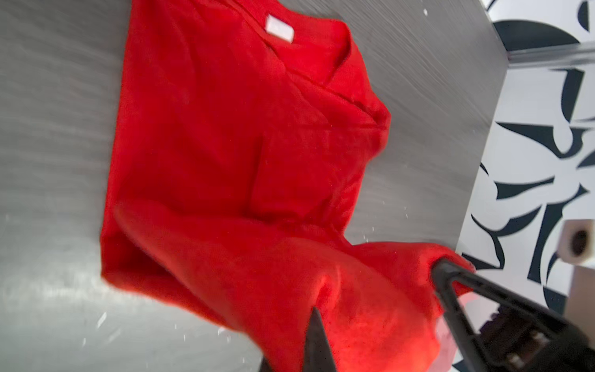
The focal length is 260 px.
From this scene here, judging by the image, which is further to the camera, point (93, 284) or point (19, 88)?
point (93, 284)

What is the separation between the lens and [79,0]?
0.154 metres

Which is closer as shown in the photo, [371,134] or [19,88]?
[19,88]

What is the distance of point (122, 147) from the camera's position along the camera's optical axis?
7.23 inches

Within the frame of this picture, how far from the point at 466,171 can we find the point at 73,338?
2.268 feet

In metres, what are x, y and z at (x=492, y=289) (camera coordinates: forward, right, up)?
(0.194, 0.139, -0.068)

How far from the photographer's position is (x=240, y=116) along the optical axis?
9.30 inches

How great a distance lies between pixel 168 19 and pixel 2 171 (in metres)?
0.135

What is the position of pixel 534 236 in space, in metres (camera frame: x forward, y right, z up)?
(0.604, 0.526, -0.105)

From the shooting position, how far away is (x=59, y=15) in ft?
0.494

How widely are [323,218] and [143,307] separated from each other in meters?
0.197

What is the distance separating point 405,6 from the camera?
0.349 meters

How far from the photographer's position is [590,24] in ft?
1.684

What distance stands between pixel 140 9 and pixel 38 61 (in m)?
0.068

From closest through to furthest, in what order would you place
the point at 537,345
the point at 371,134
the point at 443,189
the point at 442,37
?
1. the point at 537,345
2. the point at 371,134
3. the point at 442,37
4. the point at 443,189

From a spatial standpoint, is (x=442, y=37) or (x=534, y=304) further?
(x=442, y=37)

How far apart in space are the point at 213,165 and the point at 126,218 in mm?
77

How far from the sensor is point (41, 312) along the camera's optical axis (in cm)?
17.9

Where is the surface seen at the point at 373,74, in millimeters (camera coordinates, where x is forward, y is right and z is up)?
(338, 98, 135)

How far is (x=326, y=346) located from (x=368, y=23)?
33.5cm

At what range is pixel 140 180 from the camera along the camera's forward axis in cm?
19.7

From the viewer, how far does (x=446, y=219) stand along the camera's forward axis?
58.7 centimetres

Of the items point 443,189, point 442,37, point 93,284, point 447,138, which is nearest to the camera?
point 93,284
